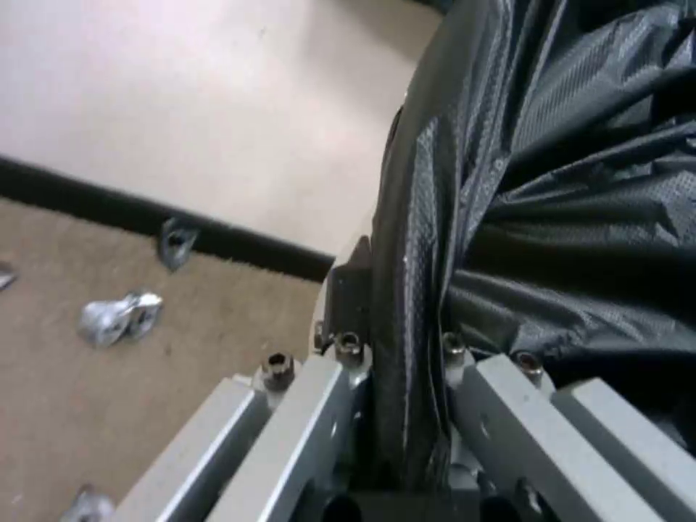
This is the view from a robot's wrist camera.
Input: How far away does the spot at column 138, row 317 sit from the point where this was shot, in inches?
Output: I'd estimate 19.0 inches.
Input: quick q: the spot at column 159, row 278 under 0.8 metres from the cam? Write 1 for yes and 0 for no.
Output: 1
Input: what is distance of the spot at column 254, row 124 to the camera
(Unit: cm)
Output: The spot at column 254, row 124 sits about 47.0 centimetres away.
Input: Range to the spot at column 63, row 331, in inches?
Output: I'd say 17.2 inches.
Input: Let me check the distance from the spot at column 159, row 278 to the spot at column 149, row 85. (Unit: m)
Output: About 0.210 metres.
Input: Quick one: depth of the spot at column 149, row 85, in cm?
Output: About 42.5 centimetres.
